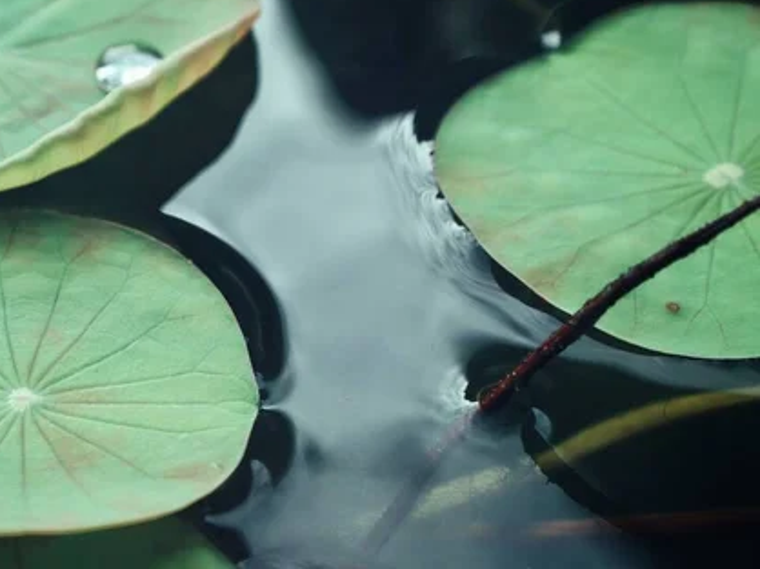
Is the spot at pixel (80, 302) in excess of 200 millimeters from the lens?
Yes

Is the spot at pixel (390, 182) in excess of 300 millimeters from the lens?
Yes

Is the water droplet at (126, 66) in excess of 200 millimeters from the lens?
Yes

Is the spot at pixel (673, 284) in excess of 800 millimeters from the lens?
No

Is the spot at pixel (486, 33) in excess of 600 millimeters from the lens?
No

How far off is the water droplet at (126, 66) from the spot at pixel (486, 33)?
0.088 meters

